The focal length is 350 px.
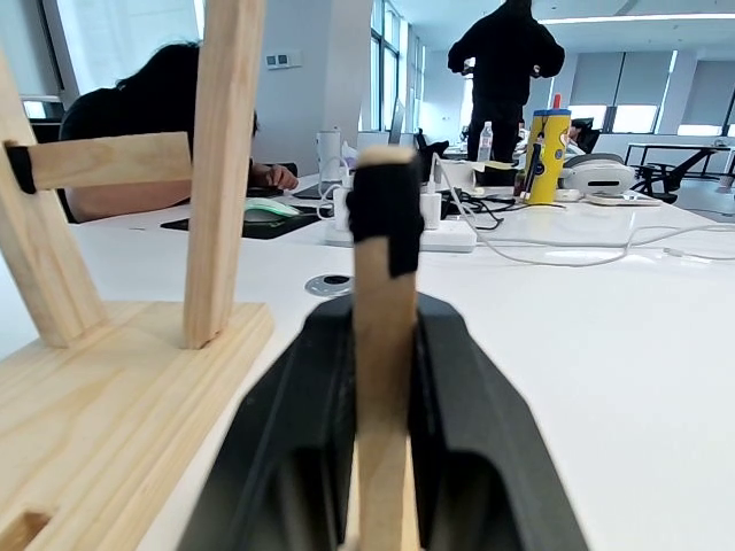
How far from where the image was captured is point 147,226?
57.2cm

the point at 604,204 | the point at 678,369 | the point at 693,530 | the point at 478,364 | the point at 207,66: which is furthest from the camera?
the point at 604,204

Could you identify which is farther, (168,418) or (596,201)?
(596,201)

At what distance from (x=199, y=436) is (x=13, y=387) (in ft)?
0.338

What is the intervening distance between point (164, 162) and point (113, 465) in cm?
14.7

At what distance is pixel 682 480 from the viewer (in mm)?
141

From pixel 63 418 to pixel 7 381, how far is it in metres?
0.059

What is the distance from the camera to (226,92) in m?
0.168

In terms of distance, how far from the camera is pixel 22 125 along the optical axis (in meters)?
0.192

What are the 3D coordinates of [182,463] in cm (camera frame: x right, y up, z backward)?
(-7.9, -7.1, -14.4)

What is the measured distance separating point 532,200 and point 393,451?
838 mm

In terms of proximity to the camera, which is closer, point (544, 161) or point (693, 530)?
point (693, 530)

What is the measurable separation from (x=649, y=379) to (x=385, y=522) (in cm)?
18.5

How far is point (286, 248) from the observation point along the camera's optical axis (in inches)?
17.60

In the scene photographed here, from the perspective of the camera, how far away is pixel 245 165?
198 mm

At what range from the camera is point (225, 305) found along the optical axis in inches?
8.61

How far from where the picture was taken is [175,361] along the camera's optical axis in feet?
0.625

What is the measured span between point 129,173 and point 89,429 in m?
0.132

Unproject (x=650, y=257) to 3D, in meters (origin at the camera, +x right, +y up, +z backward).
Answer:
(0.303, 0.037, -0.384)

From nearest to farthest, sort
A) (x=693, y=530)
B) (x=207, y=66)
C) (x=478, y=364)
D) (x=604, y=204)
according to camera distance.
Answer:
(x=478, y=364) → (x=693, y=530) → (x=207, y=66) → (x=604, y=204)

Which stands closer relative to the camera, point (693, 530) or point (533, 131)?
point (693, 530)

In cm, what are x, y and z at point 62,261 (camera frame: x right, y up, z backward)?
(-19.1, 1.8, -21.3)

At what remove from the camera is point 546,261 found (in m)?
0.378
